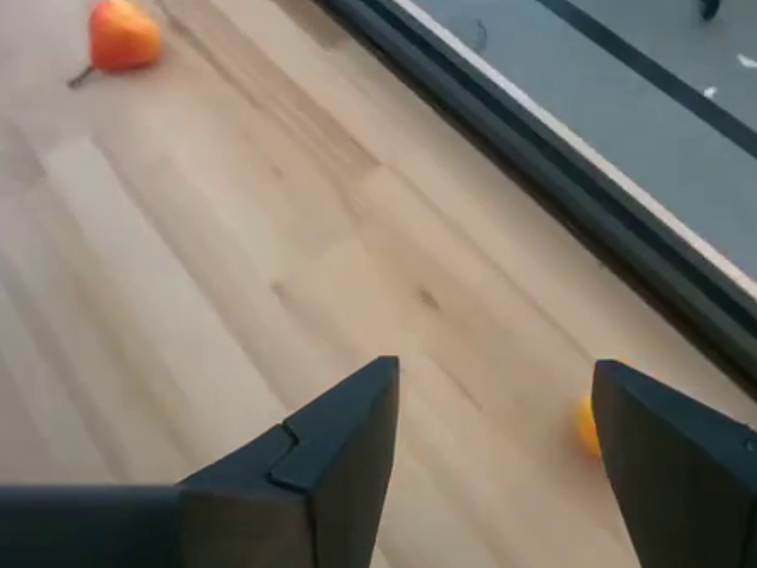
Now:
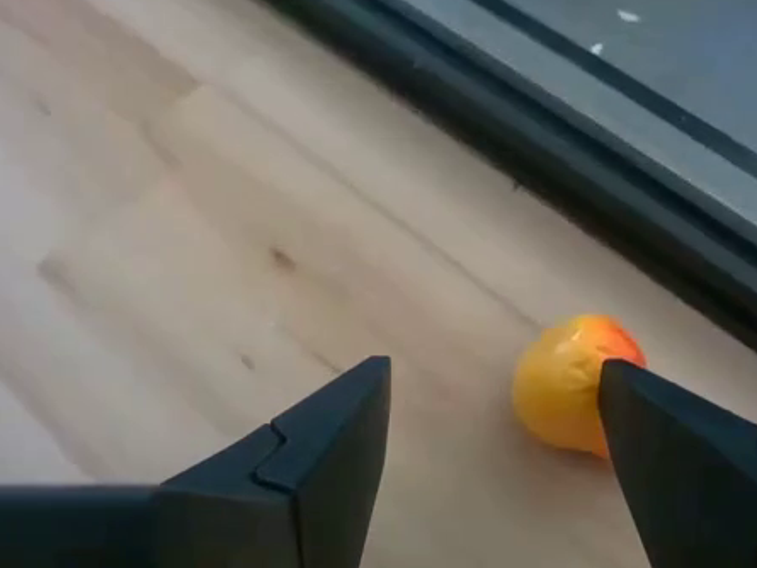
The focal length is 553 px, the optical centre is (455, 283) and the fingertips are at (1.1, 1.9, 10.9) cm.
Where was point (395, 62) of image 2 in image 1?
[516, 158]
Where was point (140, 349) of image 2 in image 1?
[333, 350]
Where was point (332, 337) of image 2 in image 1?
[458, 360]
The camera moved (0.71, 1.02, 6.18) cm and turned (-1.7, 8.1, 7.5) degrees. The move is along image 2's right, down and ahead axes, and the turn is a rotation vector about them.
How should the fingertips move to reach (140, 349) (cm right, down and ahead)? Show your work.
Same point in image 1: (333, 350)
Lens distortion: small
Corrected for the turn = (333, 350) rotated by (1.7, -8.1, -7.5) degrees = (258, 357)
Shift in x = 258 - 140 = 118 px
Pixels from centre = 258 - 455 = -197 px
Depth = (focal length · move right - pixels from centre · move ahead) / shift = (553 · 0.71 - (-197) · 6.18) / 118 = (392.63 - (-1217.46)) / 118 = 1610.09 / 118 = 13.6 cm
Right of the camera = (x - centre x) · depth / focal length = (140 - 455) · 13.6 / 553 = -7.7 cm
Down from the camera = (y - centre y) · depth / focal length = (349 - 283) · 13.6 / 553 = 1.6 cm
From the fingertips = (right, down, depth) - fingertips = (-7.7, 1.6, 13.6) - (1.1, 1.9, 10.9) = (-8.8, -0.3, 2.7) cm
Would the fingertips close on that exact spot? no
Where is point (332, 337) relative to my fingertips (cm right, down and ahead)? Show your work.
Same point in image 1: (458, 360)
Lens distortion: small
Corrected for the turn = (458, 360) rotated by (1.7, -8.1, -7.5) degrees = (389, 348)
Shift in x = 389 - 332 = 57 px
Pixels from centre = 389 - 455 = -66 px
Depth = (focal length · move right - pixels from centre · move ahead) / shift = (553 · 0.71 - (-66) · 6.18) / 57 = (392.63 - (-407.88)) / 57 = 800.51 / 57 = 14.0 cm
Right of the camera = (x - centre x) · depth / focal length = (332 - 455) · 14.0 / 553 = -3.1 cm
Down from the camera = (y - centre y) · depth / focal length = (337 - 283) · 14.0 / 553 = 1.4 cm
From the fingertips = (right, down, depth) - fingertips = (-3.1, 1.4, 14.0) - (1.1, 1.9, 10.9) = (-4.2, -0.5, 3.1) cm
Would the fingertips close on that exact spot? no
